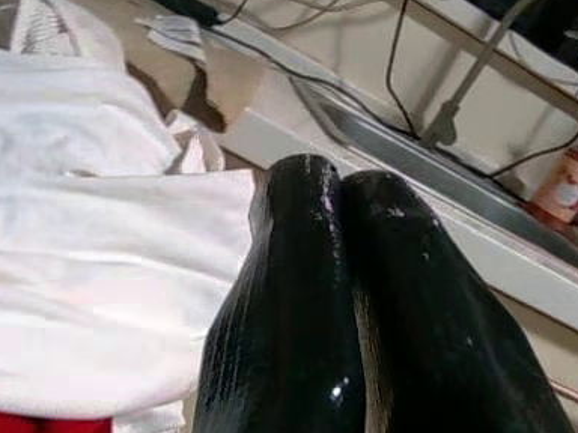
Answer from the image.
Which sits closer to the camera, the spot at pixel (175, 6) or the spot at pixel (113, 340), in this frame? spot at pixel (113, 340)
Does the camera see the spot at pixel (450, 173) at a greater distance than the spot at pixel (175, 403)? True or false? True
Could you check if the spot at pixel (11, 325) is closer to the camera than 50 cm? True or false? True
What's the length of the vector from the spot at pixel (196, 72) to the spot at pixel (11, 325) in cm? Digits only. 28.7
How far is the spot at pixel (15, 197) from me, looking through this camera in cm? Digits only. 26.8
